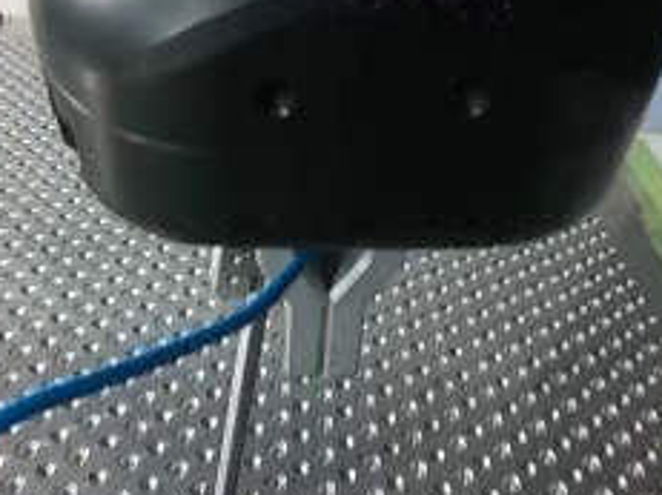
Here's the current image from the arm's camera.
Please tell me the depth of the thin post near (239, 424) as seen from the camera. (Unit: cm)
about 29.9 centimetres
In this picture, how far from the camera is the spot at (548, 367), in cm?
about 45.2 centimetres
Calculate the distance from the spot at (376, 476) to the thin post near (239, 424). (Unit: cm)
about 8.5 centimetres
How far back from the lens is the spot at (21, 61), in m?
about 0.701 metres
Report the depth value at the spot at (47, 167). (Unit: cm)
about 54.8 centimetres
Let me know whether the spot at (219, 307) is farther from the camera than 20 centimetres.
yes
